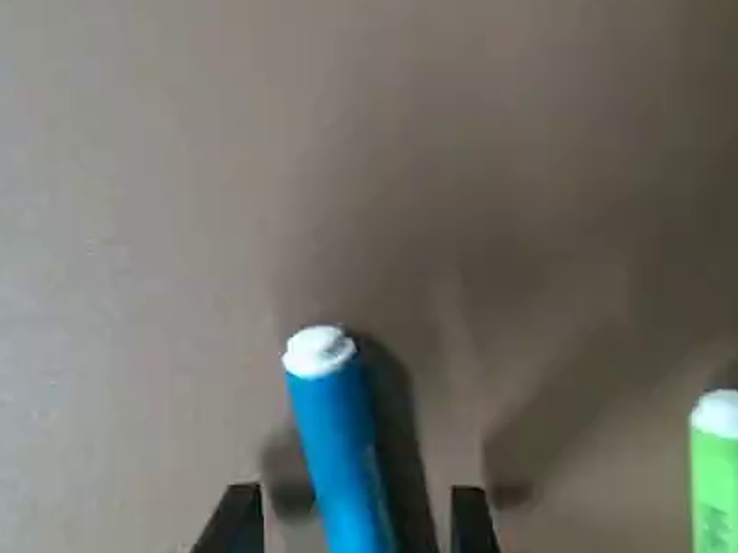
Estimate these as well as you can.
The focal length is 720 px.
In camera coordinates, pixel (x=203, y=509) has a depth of 6 in.
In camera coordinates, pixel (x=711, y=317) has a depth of 6 in.
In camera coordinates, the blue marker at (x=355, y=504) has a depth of 6 in.
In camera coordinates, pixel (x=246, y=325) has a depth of 6 in.
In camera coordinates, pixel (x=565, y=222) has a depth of 6 in.
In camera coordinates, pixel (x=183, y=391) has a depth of 6 in.
